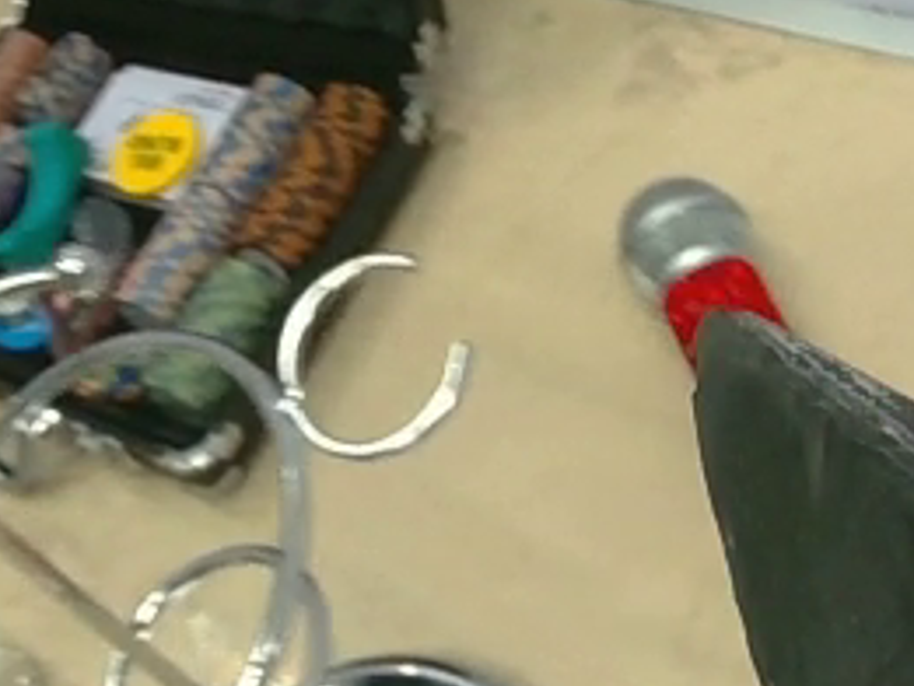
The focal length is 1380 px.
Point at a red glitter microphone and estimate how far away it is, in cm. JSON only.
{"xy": [684, 236], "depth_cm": 52.0}
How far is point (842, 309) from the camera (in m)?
0.526
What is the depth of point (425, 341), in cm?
59.5
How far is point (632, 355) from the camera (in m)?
0.551
